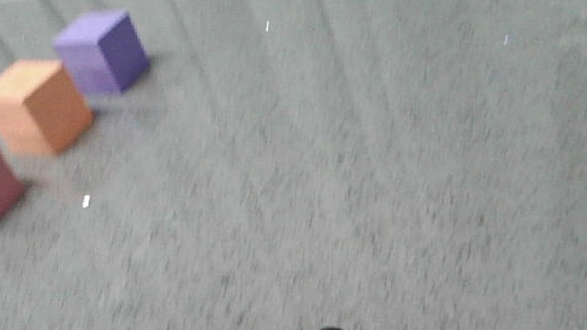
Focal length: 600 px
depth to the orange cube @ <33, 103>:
20.6 in
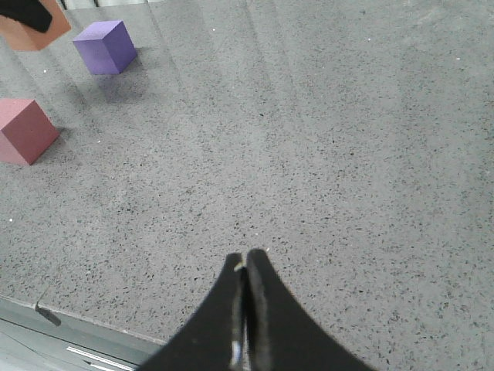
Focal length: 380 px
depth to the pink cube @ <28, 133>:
18.7 in
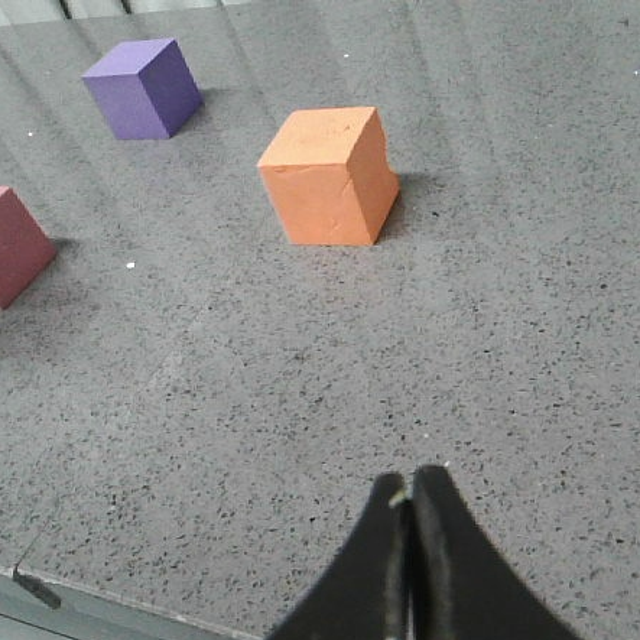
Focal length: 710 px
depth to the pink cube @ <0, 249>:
18.8 in
